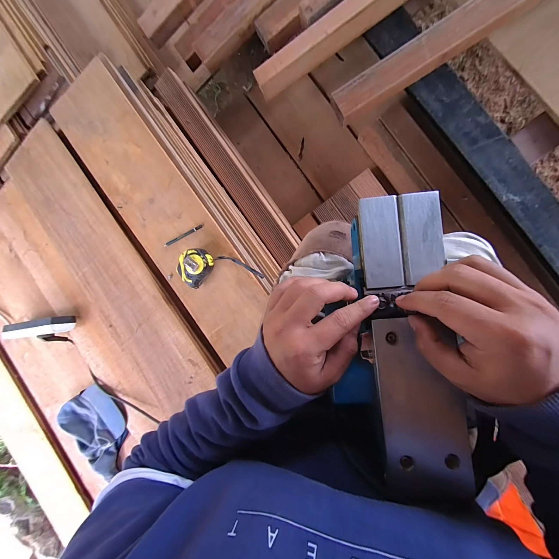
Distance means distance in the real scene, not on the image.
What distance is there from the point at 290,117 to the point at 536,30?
61.8 centimetres

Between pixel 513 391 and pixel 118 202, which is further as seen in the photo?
pixel 118 202

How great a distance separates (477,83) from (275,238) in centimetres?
173.7

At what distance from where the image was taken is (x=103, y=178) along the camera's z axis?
0.586m

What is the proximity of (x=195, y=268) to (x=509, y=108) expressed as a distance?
1.995 m

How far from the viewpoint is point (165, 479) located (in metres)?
0.262

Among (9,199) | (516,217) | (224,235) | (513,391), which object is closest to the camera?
(513,391)

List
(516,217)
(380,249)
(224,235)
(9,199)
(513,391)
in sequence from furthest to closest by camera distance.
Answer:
(9,199) > (516,217) > (224,235) > (380,249) > (513,391)

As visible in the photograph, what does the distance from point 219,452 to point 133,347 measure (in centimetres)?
46.8

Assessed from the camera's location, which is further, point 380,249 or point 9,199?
point 9,199

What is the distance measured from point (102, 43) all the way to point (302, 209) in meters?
0.903

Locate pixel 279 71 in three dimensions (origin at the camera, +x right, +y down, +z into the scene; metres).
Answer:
(0.000, -0.529, 0.600)

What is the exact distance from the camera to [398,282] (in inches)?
8.97

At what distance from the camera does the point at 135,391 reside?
0.686 metres

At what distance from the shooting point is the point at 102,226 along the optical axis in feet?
1.956

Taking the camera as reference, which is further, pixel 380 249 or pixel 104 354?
pixel 104 354

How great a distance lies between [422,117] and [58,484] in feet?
6.603

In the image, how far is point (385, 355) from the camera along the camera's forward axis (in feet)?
0.731

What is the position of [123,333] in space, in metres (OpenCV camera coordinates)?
(-0.407, 0.141, 0.618)

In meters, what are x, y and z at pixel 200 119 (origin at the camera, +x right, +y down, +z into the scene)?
(-0.233, -0.473, 0.699)

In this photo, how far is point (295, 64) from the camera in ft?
1.969

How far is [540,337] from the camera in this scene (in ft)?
0.461

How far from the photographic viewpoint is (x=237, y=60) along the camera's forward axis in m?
1.698
